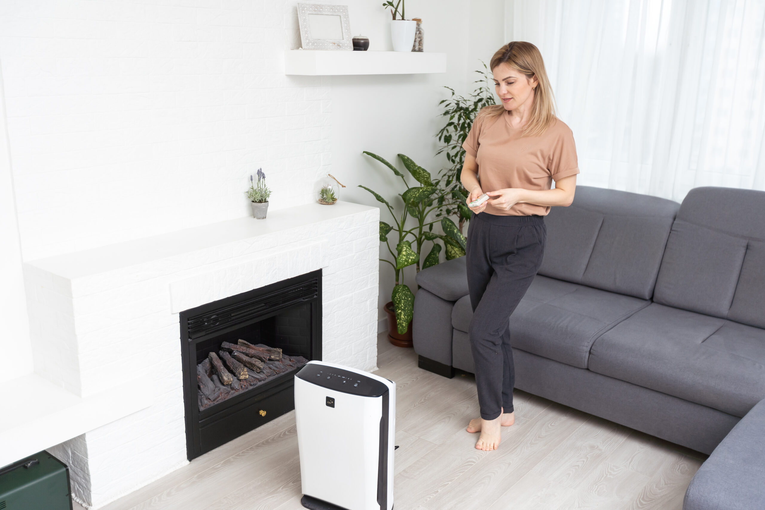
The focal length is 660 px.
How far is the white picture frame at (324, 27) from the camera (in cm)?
288.3
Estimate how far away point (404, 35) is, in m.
3.213
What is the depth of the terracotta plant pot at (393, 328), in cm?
352.9
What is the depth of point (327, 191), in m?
3.064
